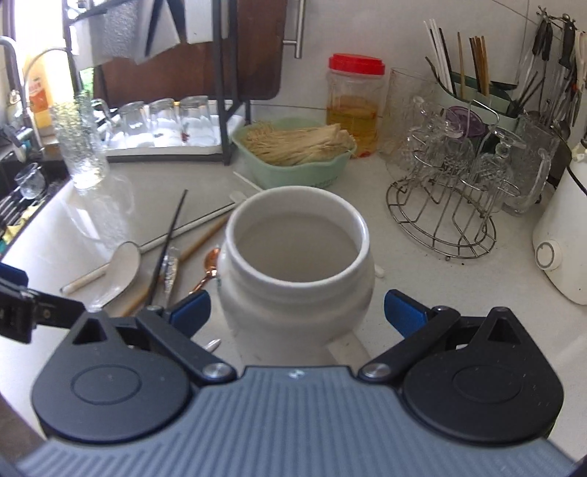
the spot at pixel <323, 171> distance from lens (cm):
31
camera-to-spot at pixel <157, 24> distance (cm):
27
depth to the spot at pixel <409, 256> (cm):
28
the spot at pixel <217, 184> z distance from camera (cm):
36
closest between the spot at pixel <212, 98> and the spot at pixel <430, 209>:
spot at pixel <430, 209>
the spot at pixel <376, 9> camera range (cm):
34
